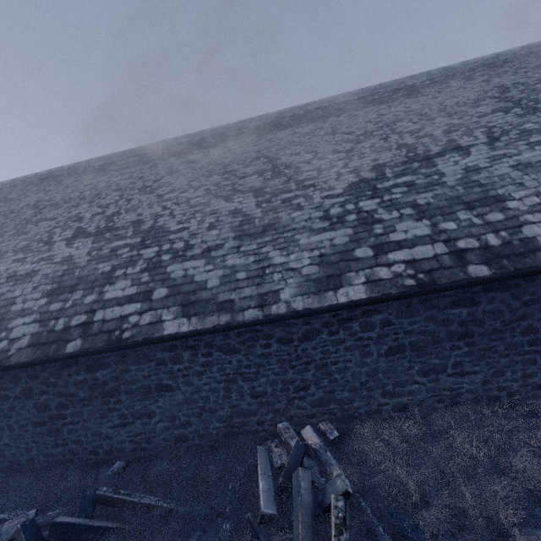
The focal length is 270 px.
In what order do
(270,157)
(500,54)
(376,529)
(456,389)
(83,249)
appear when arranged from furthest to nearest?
1. (500,54)
2. (270,157)
3. (83,249)
4. (456,389)
5. (376,529)

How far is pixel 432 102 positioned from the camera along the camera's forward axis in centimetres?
898

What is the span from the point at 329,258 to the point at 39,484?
300 inches

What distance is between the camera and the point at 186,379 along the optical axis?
5590mm

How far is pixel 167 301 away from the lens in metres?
5.81

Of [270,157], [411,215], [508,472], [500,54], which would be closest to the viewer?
[508,472]

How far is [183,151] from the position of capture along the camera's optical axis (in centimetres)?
1077

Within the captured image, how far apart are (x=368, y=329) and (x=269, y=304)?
1959 mm

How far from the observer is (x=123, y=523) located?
13.9 ft

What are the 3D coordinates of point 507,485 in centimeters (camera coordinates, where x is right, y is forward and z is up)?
(328, 374, -297)

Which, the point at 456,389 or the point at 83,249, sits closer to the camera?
the point at 456,389

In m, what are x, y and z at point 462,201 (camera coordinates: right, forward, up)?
(4.15, 5.84, 1.49)

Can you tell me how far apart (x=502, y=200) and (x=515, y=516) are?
536cm

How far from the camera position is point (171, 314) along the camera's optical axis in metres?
5.57

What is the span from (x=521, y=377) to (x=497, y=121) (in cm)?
674

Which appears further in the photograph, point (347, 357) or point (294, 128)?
point (294, 128)

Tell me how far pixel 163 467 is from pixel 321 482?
3158 mm

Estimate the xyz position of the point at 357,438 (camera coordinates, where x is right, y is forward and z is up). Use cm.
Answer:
(164, 513, -318)

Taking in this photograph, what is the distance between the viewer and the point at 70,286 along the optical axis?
6738 mm

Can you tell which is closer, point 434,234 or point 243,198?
point 434,234

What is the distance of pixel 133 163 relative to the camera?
1095cm

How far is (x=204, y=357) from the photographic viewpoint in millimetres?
5488

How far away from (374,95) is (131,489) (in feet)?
44.4
